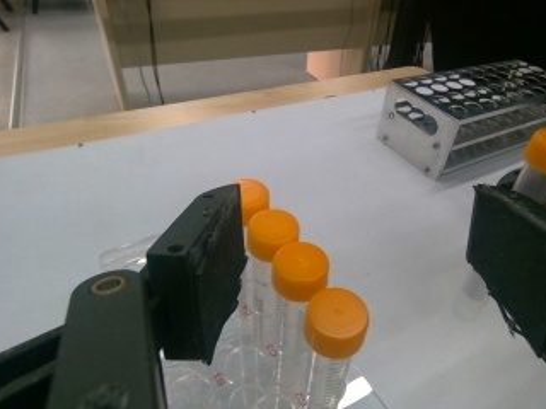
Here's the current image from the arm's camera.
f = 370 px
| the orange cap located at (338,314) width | 19 mm. |
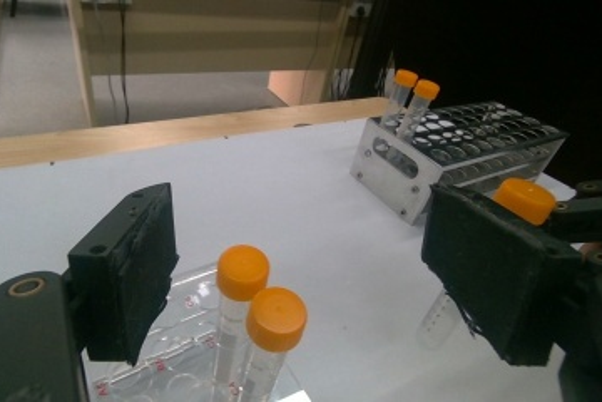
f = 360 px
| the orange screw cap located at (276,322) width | 19 mm. |
